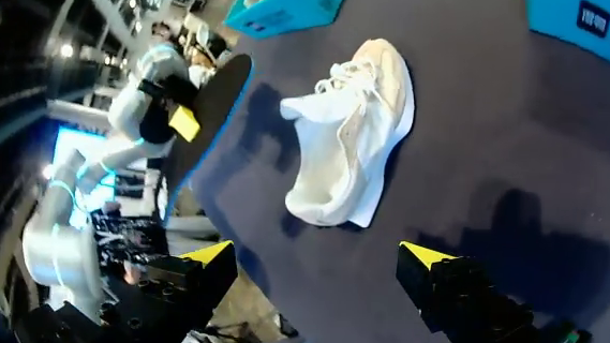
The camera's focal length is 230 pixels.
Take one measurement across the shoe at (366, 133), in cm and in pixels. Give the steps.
True size: about 15.3 cm
Endpoints: (299, 137), (409, 131)
Apparent size = sqrt((409 - 299)^2 + (137 - 131)^2) = 110 px
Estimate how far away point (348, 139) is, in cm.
24.1
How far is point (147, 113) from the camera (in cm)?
25.1
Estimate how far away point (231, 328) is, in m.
1.76
